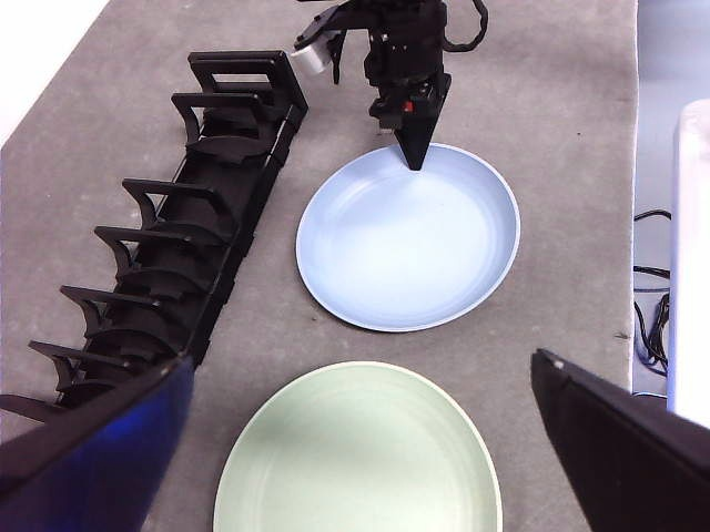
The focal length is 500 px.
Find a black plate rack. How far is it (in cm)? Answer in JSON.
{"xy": [189, 221], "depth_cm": 51.3}
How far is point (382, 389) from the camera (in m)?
0.392
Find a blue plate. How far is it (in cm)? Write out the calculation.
Pixel: (405, 237)
Edge pixels: (295, 244), (520, 232)
Size in pixels = sqrt((520 - 295)^2 + (244 - 232)^2) = 225 px
True size: about 20.1 cm
Distance from the camera = focal length * true size / size in pixels = 500 * 20.1 / 225 = 44.7 cm
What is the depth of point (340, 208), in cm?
49.6
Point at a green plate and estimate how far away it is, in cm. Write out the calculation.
Pixel: (355, 456)
Edge pixels: (233, 446), (485, 446)
Size in pixels = 485 - 233 = 252 px
True size: about 18.7 cm
Distance from the camera = focal length * true size / size in pixels = 500 * 18.7 / 252 = 37.1 cm
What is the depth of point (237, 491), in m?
0.376
